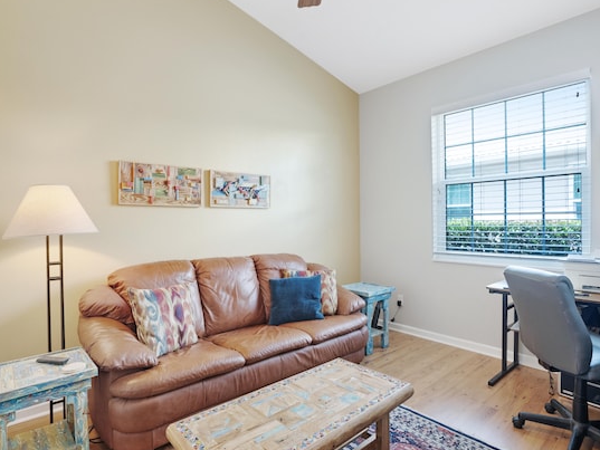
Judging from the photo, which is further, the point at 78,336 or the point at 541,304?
the point at 78,336

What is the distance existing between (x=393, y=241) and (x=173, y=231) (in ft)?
7.91

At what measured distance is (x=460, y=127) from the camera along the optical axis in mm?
3531

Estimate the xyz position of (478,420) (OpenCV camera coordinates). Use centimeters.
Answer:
(115, 125, 221)

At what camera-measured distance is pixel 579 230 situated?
108 inches

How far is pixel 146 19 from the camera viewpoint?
2.83m

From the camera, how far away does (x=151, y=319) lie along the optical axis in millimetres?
2274

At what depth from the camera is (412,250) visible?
387 centimetres

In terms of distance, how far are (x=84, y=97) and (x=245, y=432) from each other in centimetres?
246

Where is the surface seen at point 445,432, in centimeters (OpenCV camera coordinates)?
(88, 125, 209)

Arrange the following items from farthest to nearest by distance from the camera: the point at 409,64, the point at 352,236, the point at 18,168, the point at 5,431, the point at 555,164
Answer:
the point at 352,236 > the point at 409,64 > the point at 555,164 > the point at 18,168 > the point at 5,431

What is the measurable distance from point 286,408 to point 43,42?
2.75 metres

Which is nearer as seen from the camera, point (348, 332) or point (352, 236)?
point (348, 332)

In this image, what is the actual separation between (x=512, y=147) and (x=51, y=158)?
3706 millimetres

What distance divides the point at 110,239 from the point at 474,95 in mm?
3459

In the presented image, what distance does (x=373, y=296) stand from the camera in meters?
3.43

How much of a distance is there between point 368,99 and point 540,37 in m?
1.86

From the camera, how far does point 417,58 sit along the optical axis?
3527mm

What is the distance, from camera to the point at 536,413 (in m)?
2.21

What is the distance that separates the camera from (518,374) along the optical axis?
2838mm

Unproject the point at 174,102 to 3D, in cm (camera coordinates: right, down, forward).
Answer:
(-104, -103, 299)

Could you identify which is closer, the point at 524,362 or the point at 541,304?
the point at 541,304

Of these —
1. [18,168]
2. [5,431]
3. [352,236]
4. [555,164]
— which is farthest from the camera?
[352,236]
